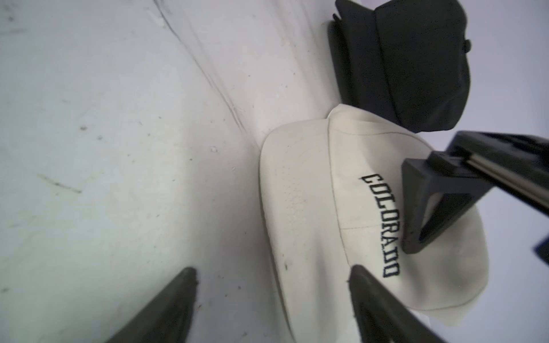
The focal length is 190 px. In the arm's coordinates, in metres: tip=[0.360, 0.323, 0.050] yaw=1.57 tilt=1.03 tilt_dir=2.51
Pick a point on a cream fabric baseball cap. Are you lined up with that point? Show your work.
Cream fabric baseball cap: pixel (341, 213)
Spot straight below the gripper: (234, 268)
Offset right in the image ≈ 0.086 m
Offset up in the image ≈ 0.033 m
Image right, in the arm's axes = (cos(yaw), sin(yaw)) = (cos(1.57), sin(1.57)) = (0.001, 1.000)
Image up, in the arm's axes = (-sin(yaw), cos(yaw)) = (-1.000, 0.001)
Move = offset right × image right + offset up × image up = 0.086 × (0.001, 1.000) + 0.033 × (-1.000, 0.001) = (-0.033, 0.086) m
Goal = tip + move = (0.360, 0.323) + (-0.033, 0.086) = (0.327, 0.409) m
Distance to move = √((-0.033)² + 0.086²) = 0.092 m
Lined up (within 0.02 m)? 0.092 ≥ 0.02, so no
